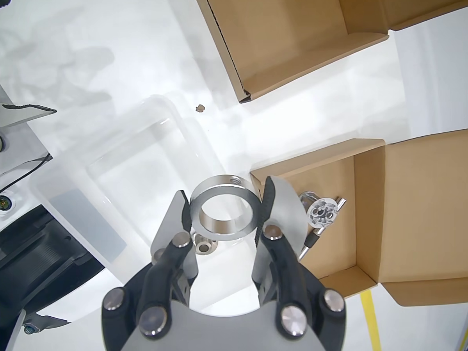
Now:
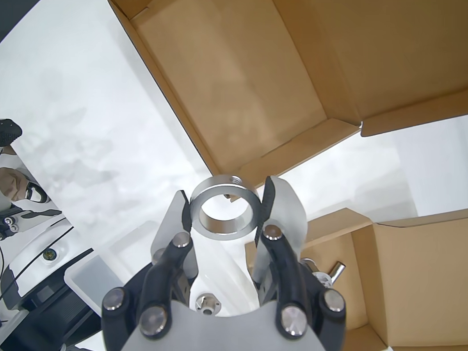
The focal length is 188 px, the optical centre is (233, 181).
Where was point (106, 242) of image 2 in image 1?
[86, 163]
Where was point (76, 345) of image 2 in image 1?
[38, 312]
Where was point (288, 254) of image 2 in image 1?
on the gripper
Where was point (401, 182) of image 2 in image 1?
[403, 117]
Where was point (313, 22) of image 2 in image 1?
out of view
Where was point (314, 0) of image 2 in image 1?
out of view
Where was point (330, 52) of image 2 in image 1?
out of view
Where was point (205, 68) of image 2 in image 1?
out of view
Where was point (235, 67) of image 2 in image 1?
out of view
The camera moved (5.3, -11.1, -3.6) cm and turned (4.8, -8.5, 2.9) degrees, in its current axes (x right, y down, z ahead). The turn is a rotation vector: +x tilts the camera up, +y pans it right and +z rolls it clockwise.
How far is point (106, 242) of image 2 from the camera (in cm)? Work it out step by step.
In image 1: (86, 163)
Lens distortion: small
Corrected for the turn = (86, 163) rotated by (-4.8, 8.5, -2.9) degrees = (127, 186)
Shift in y = 186 - 242 = -56 px
Pixels from centre = 186 - 181 = 5 px
Depth = (focal length * move down - pixels from centre * move ahead) / shift = (188 * (-11.1) - 5 * (-3.6)) / (-56) = (-2086.8 - (-18)) / (-56) = -2068.8 / (-56) = 36.9 cm
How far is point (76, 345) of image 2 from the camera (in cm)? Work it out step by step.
In image 1: (38, 312)
Lens distortion: too large to triangulate
Depth: about 68.6 cm
